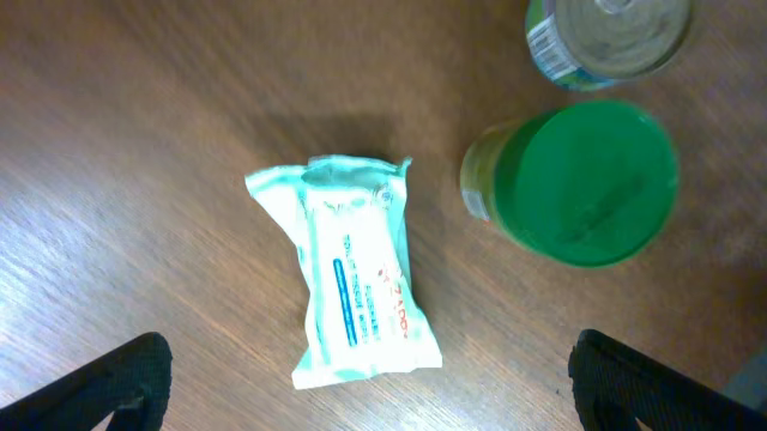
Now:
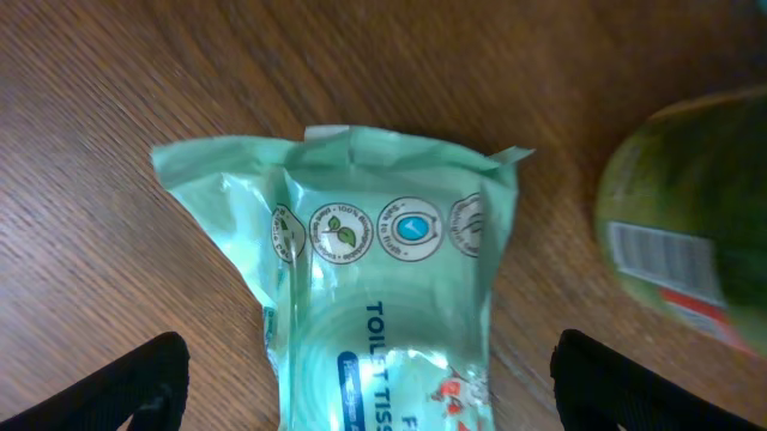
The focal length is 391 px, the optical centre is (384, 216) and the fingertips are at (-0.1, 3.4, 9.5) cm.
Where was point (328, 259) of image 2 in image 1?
[324, 220]
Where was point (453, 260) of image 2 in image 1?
[377, 214]
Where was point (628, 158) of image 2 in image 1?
[467, 156]
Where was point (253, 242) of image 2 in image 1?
[290, 215]
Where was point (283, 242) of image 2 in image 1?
[304, 214]
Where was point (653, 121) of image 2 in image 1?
[481, 135]
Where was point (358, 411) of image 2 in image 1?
[344, 285]
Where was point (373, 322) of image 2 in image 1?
[346, 245]
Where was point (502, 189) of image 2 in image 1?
[399, 179]
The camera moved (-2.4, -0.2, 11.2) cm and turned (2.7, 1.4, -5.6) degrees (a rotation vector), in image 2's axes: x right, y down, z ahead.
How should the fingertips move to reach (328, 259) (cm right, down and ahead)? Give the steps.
In image 1: (324, 220)
Lens distortion: small
Corrected for the turn = (324, 220) rotated by (-2.7, -1.4, 5.6) degrees = (313, 232)
Disparity in y = 232 - 259 = -27 px
Pixels from centre = 232 - 216 = 16 px
Depth = (focal length · move down - pixels from centre · move ahead) / disparity = (391 · (-0.2) - 16 · 11.2) / (-27) = (-78.2 - 179.2) / (-27) = -257.4 / (-27) = 9.5 cm
Right of the camera = (x - centre x) · depth / focal length = (328 - 384) · 9.5 / 391 = -1.4 cm
Down from the camera = (y - centre y) · depth / focal length = (259 - 216) · 9.5 / 391 = 1.0 cm
From the fingertips = (right, down, depth) - fingertips = (-1.4, 1.0, 9.5) - (-0.1, 3.4, 9.5) = (-1.3, -2.4, 0.0) cm
Would closing now pinch that exact spot? no
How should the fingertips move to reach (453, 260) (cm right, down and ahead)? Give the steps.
In image 1: (377, 214)
Lens distortion: small
Corrected for the turn = (377, 214) rotated by (-2.7, -1.4, 5.6) degrees = (367, 231)
Disparity in x = 367 - 453 = -86 px
Pixels from centre = 367 - 384 = -17 px
Depth = (focal length · move right - pixels from centre · move ahead) / disparity = (391 · (-2.4) - (-17) · 11.2) / (-86) = (-938.4 - (-190.4)) / (-86) = -748 / (-86) = 8.7 cm
Right of the camera = (x - centre x) · depth / focal length = (453 - 384) · 8.7 / 391 = 1.5 cm
Down from the camera = (y - centre y) · depth / focal length = (260 - 216) · 8.7 / 391 = 1.0 cm
From the fingertips = (right, down, depth) - fingertips = (1.5, 1.0, 8.7) - (-0.1, 3.4, 9.5) = (1.6, -2.4, -0.8) cm
Would closing now pinch that exact spot? no
